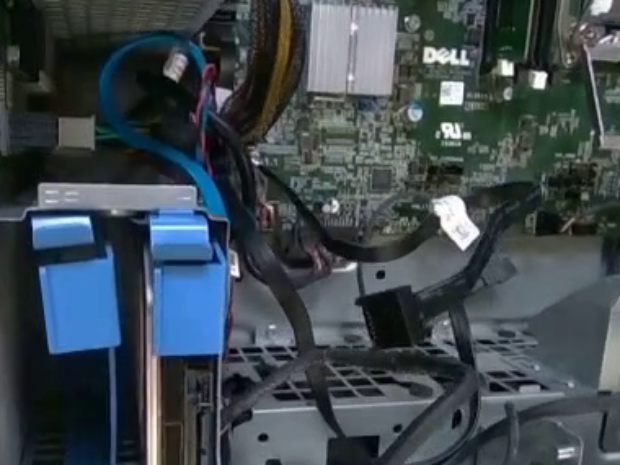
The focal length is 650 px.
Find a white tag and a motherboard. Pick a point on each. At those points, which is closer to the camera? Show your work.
White tag: pixel (451, 209), depth ≈ 23.7 cm
Motherboard: pixel (447, 84), depth ≈ 33.1 cm
Depths: 23.7 < 33.1
Closer to the camera: white tag
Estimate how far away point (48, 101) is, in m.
0.220
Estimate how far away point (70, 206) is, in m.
0.180
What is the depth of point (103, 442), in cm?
28.4
